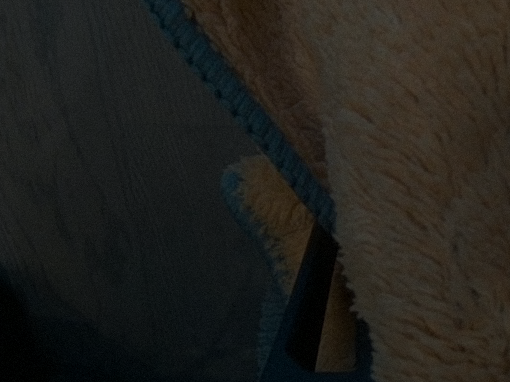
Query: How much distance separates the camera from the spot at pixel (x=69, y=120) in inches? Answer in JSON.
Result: {"value_in": 18.4}
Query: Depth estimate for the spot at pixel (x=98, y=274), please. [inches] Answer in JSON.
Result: {"value_in": 20.4}
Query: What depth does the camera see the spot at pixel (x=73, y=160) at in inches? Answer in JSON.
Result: {"value_in": 18.9}
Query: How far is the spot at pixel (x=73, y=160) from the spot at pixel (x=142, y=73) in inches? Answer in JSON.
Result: {"value_in": 3.5}
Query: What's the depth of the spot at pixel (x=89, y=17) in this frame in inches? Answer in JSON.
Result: {"value_in": 17.0}
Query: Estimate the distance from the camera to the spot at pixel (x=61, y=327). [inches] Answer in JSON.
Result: {"value_in": 21.6}
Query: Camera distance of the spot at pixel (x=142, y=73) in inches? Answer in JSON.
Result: {"value_in": 17.4}
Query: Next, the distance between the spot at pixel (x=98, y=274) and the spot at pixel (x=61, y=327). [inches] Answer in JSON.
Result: {"value_in": 2.6}
